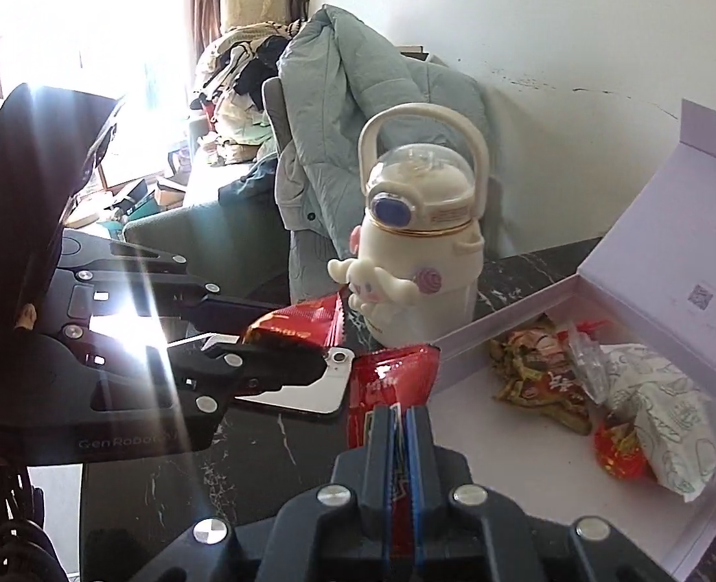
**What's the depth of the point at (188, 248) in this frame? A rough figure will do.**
about 1.04 meters

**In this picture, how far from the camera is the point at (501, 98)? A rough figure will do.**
about 0.82 meters

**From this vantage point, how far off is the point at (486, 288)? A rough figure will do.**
about 0.42 meters

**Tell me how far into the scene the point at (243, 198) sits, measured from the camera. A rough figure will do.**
about 1.02 meters

